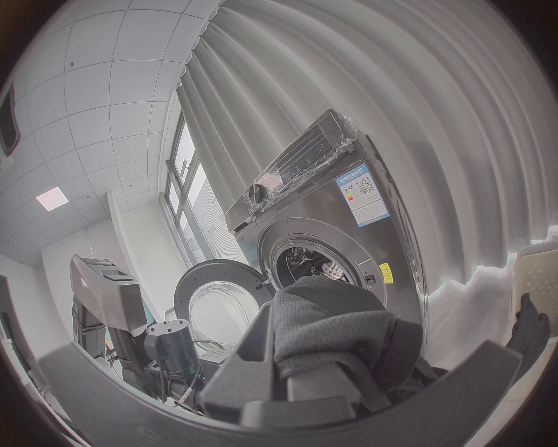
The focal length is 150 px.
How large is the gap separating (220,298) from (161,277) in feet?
11.633

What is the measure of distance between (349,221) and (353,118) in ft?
1.752

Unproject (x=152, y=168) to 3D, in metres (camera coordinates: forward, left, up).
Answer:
(2.408, 2.574, 1.103)

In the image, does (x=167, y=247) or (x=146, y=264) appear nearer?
(x=146, y=264)

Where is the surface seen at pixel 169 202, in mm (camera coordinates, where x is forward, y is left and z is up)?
(3390, 2849, 541)

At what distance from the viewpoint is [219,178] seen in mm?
1234

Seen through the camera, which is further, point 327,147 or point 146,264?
point 146,264

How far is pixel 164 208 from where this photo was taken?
3.321 metres

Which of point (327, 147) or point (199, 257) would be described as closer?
point (327, 147)

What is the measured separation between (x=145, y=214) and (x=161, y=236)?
29.53 inches

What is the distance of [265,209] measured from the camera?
17.53 inches

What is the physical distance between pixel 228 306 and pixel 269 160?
83.0 centimetres

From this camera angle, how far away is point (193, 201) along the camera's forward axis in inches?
97.57

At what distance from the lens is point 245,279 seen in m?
0.558

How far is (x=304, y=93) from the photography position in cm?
64.1

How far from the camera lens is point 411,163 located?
0.496 m

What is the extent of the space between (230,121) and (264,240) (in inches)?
39.32

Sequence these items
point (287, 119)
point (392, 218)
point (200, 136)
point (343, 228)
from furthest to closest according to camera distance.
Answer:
point (200, 136)
point (287, 119)
point (343, 228)
point (392, 218)

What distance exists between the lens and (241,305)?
0.514 meters

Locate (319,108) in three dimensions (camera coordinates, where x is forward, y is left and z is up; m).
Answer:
(0.640, -0.204, 0.580)

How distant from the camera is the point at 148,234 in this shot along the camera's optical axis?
2959mm

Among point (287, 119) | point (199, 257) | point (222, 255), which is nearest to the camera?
point (287, 119)

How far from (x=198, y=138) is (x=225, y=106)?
49.4 centimetres
